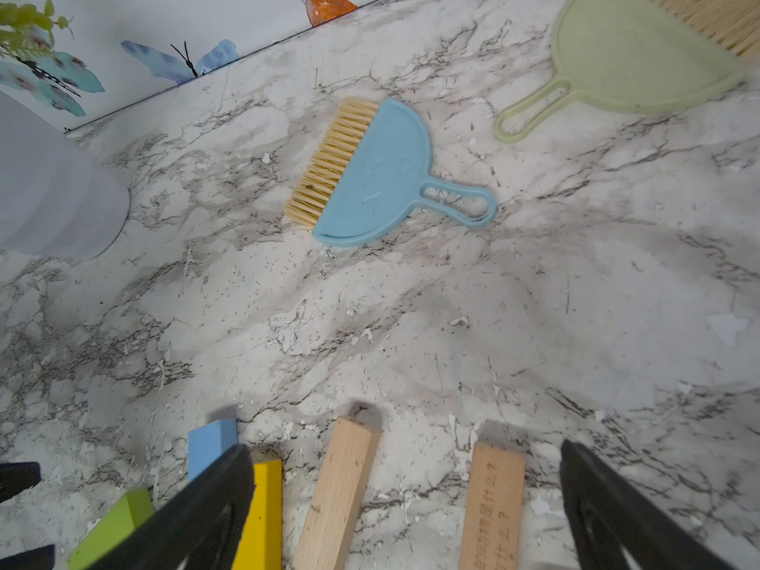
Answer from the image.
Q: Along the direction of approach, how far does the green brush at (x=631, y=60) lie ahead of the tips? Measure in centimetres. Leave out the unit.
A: 17.7
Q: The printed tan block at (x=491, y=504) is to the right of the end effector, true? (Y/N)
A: Y
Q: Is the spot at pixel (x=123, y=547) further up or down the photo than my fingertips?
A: down
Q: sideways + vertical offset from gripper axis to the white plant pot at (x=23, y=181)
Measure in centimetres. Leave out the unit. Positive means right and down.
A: (-30.2, -4.1)
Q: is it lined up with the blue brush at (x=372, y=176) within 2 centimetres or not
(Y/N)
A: N
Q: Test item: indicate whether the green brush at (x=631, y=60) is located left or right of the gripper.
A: right
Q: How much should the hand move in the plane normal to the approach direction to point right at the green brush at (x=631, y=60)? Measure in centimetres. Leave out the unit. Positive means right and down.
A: (14.6, -11.5)
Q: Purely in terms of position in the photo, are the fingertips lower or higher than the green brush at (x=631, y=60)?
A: lower
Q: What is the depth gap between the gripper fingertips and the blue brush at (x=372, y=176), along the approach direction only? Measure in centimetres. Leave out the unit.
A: 18.8
